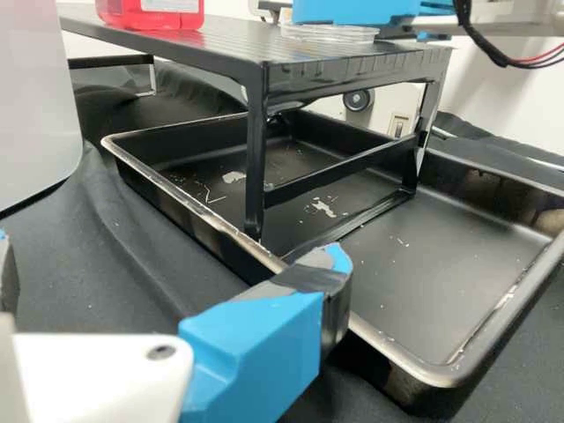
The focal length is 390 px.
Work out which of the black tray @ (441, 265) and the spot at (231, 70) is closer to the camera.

The spot at (231, 70)

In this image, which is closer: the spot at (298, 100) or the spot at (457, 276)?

The spot at (298, 100)

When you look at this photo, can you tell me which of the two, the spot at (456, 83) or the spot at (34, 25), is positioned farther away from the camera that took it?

The spot at (456, 83)

